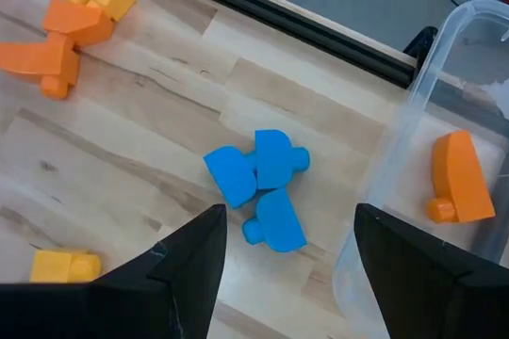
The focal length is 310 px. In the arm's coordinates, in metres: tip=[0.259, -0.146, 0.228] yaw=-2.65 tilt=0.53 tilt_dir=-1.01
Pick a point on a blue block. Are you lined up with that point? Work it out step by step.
Blue block: at (275, 229)
Going straight down, the gripper lands at: (288, 219)
Gap right in the image ≈ -0.013 m
Gap up in the image ≈ -0.011 m
Image right, in the arm's axes = (cos(yaw), sin(yaw)) = (cos(-2.65), sin(-2.65)) = (-0.882, -0.472)
Image up, in the arm's axes = (-sin(yaw), cos(yaw)) = (0.472, -0.882)
Move = gap right · image right + gap up · image up = -0.013 · (-0.882, -0.472) + (-0.011) · (0.472, -0.882) = (0.006, 0.016) m
Goal = tip + move = (0.259, -0.146) + (0.006, 0.016) = (0.265, -0.130) m
Length of the move = √(0.006² + 0.016²) = 0.017 m
Lined up (within 0.02 m)? 0.017 < 0.02, so yes
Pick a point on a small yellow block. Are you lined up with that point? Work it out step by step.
Small yellow block: at (59, 266)
Going straight down, the gripper lands at: (288, 219)
Gap right in the image ≈ -0.232 m
Gap up in the image ≈ -0.049 m
Image right, in the arm's axes = (cos(yaw), sin(yaw)) = (cos(-2.65), sin(-2.65)) = (-0.882, -0.472)
Image up, in the arm's axes = (-sin(yaw), cos(yaw)) = (0.472, -0.882)
Move = gap right · image right + gap up · image up = -0.232 · (-0.882, -0.472) + (-0.049) · (0.472, -0.882) = (0.181, 0.153) m
Goal = tip + move = (0.259, -0.146) + (0.181, 0.153) = (0.440, 0.007) m
Length of the move = √(0.181² + 0.153²) = 0.237 m
Lined up (within 0.02 m)? 0.237 ≥ 0.02, so no
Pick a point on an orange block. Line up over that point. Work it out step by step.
Orange block: at (462, 203)
Going straight down, the gripper lands at: (288, 219)
Gap right in the image ≈ 0.181 m
Gap up in the image ≈ 0.016 m
Image right, in the arm's axes = (cos(yaw), sin(yaw)) = (cos(-2.65), sin(-2.65)) = (-0.882, -0.472)
Image up, in the arm's axes = (-sin(yaw), cos(yaw)) = (0.472, -0.882)
Move = gap right · image right + gap up · image up = 0.181 · (-0.882, -0.472) + 0.016 · (0.472, -0.882) = (-0.152, -0.100) m
Goal = tip + move = (0.259, -0.146) + (-0.152, -0.100) = (0.107, -0.246) m
Length of the move = √((-0.152)² + (-0.100)²) = 0.182 m
Lined up before the move (within 0.02 m)? 0.182 ≥ 0.02, so no
